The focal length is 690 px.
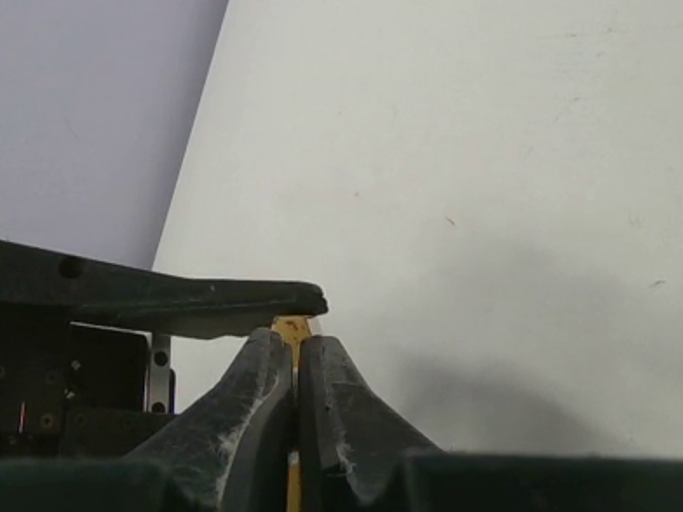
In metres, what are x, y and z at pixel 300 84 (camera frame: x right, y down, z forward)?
(-0.030, -0.123, 0.493)

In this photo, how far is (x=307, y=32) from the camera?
1.665 ft

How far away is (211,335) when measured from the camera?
0.802ft

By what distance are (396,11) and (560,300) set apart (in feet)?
0.73

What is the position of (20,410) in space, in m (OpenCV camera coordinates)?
(-0.106, 0.051, 0.218)

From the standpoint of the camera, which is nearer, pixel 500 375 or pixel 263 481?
pixel 263 481

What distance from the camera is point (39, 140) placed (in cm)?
71.1

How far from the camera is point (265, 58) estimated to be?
57.5 centimetres

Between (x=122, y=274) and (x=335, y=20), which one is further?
(x=335, y=20)

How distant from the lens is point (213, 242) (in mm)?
581

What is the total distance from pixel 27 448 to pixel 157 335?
6.5 cm

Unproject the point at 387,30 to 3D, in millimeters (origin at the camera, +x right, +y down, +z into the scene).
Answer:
(26, -130, 396)

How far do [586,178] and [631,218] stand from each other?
0.03 metres

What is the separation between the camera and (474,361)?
0.874ft

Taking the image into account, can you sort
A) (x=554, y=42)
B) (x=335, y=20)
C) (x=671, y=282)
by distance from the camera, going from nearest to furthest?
(x=671, y=282) < (x=554, y=42) < (x=335, y=20)

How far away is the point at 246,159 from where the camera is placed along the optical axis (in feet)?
1.83

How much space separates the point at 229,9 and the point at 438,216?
19.82 inches

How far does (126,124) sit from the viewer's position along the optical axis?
746mm

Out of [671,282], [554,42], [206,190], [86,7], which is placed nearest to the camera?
[671,282]

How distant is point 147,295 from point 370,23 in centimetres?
26.8

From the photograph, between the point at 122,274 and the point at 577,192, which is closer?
the point at 122,274

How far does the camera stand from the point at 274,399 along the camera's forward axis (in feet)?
0.33

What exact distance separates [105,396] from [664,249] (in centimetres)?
20.1
